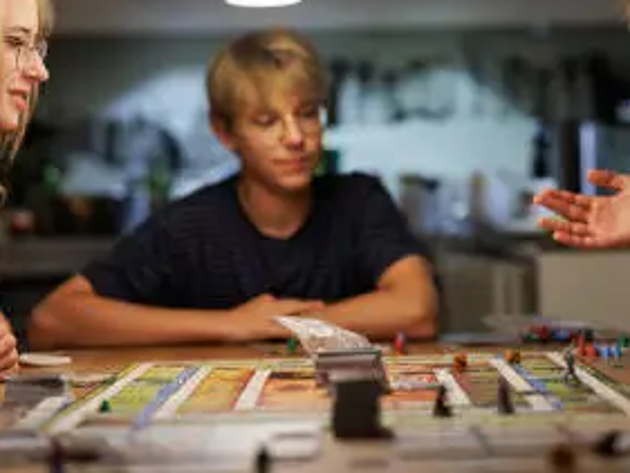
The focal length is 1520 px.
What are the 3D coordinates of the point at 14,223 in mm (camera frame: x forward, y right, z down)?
(4630, -907, -42)

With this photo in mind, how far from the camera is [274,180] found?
261cm

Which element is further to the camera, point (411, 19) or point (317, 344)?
point (411, 19)

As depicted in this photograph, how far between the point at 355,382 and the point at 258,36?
1.51m

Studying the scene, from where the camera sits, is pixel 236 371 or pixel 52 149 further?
pixel 52 149

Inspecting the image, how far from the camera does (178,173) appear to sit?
189 inches

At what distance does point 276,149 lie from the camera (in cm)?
257

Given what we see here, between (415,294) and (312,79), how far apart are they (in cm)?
48

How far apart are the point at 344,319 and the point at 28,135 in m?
2.68

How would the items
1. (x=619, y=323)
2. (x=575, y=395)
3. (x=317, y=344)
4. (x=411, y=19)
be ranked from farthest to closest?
(x=411, y=19), (x=619, y=323), (x=317, y=344), (x=575, y=395)

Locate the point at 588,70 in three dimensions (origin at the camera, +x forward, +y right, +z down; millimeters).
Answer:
(4750, 861, -522)

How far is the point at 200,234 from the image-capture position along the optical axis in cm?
263

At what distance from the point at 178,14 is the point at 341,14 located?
49 centimetres

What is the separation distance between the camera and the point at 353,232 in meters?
2.65

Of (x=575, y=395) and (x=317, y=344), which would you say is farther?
(x=317, y=344)

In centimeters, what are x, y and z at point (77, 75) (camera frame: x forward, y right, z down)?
(483, -75, -51)

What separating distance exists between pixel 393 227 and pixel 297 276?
187 millimetres

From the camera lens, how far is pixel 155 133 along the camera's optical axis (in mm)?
4826

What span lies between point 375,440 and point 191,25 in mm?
3493

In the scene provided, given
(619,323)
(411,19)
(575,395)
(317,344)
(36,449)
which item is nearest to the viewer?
(36,449)

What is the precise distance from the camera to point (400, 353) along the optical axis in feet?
6.54

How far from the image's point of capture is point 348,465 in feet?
3.67

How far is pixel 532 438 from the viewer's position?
3.95 feet
